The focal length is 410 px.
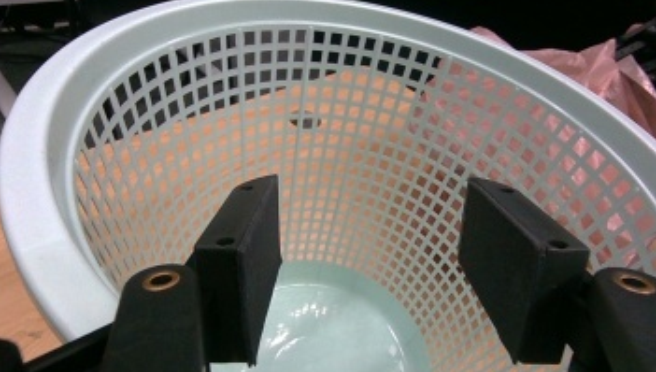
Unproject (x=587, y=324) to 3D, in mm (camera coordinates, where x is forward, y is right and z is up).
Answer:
(67, 44, -24)

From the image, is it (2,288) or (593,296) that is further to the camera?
(2,288)

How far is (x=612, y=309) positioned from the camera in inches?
2.36

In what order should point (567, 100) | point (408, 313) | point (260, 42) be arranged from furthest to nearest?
point (408, 313)
point (260, 42)
point (567, 100)

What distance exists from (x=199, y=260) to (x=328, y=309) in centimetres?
24.7

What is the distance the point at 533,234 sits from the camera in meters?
0.076

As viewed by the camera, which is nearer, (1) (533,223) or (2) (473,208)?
(1) (533,223)

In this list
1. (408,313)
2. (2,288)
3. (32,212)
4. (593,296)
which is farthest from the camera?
(2,288)

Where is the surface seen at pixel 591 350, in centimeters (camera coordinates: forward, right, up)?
(6.6, 4.4, -2.8)

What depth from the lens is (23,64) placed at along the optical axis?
1651 millimetres

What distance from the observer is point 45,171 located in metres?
0.117

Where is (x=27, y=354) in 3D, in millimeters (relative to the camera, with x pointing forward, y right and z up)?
(311, -233, -130)

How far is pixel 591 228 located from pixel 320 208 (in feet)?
0.554

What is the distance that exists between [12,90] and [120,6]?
2.149 feet

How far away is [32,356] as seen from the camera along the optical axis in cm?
31.0

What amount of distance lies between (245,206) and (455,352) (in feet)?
0.706

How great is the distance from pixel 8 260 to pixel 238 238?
405 millimetres

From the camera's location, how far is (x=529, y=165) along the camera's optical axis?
226 mm

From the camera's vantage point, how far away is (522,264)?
0.254 ft

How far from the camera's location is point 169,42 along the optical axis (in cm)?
20.5

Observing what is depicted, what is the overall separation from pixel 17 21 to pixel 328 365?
2179mm

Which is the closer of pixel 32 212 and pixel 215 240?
pixel 215 240

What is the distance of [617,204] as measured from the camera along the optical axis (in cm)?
18.6
